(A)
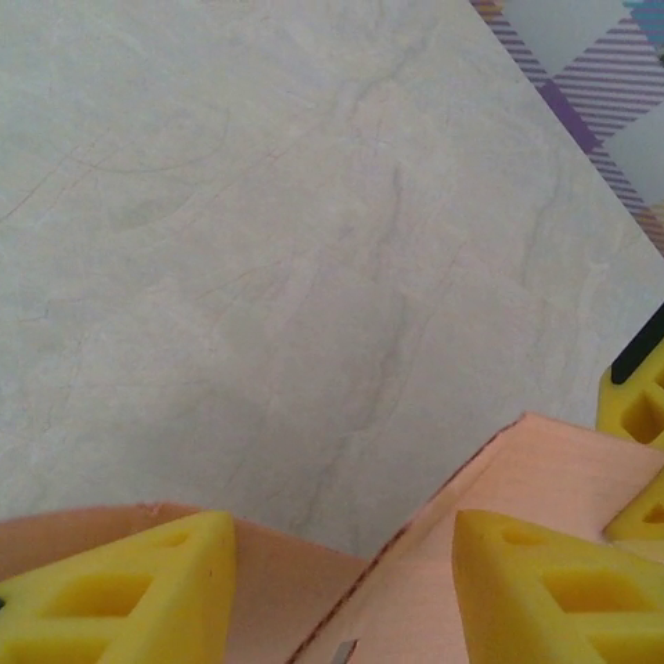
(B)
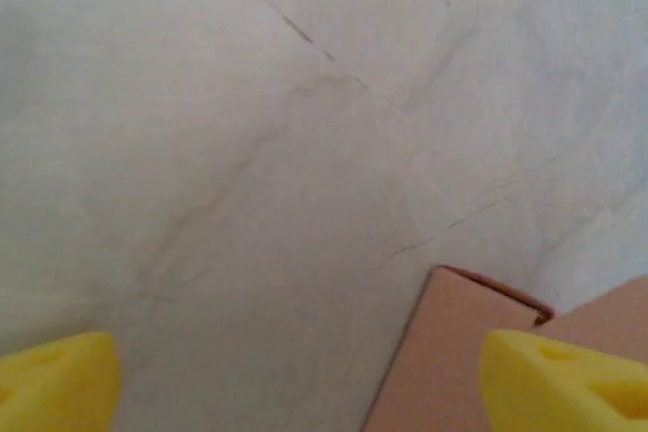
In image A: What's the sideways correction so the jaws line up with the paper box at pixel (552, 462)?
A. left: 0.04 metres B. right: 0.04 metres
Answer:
B. right: 0.04 metres
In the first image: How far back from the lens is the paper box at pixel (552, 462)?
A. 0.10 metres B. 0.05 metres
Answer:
A. 0.10 metres
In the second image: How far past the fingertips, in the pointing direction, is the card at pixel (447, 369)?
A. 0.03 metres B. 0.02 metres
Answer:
A. 0.03 metres
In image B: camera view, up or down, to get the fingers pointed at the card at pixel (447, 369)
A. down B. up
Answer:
A. down
